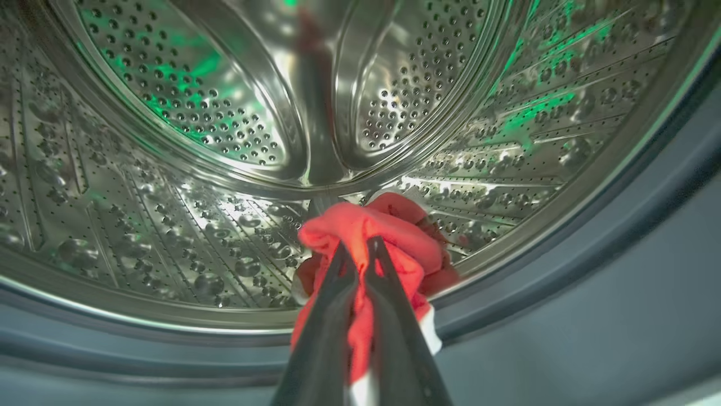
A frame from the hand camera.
**Judging from the image, how far is pixel (302, 193) from pixel (526, 295)? (Unit: centimeters)**
30.3 centimetres

**Which of these is closer to the viewer: pixel (281, 179) or pixel (208, 337)?**
pixel (208, 337)

**I need to know: is pixel (308, 31) over 10 centimetres from the camera?**
yes

**Relative to the camera, is pixel (302, 193) nearer than pixel (69, 333)?**
no

**For the log: distance between pixel (281, 179) and pixel (69, 333)? (Unit: centimeters)**
27.7 centimetres

**So how far away from us is pixel (448, 318) in this picture? (Unit: centimeters)**
15.5 centimetres

**What depth does the camera see pixel (526, 295) at? (Unit: centimeters)**
14.0 centimetres

